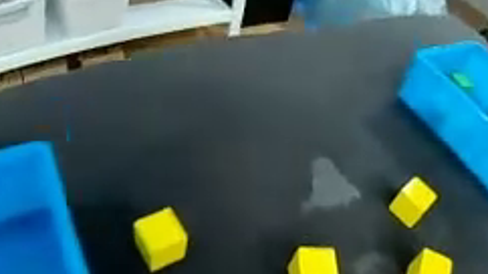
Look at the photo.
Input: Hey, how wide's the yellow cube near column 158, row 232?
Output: The yellow cube near column 158, row 232: about 3.6 centimeters.
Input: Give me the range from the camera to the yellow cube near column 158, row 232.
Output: Approximately 31.0 centimeters.
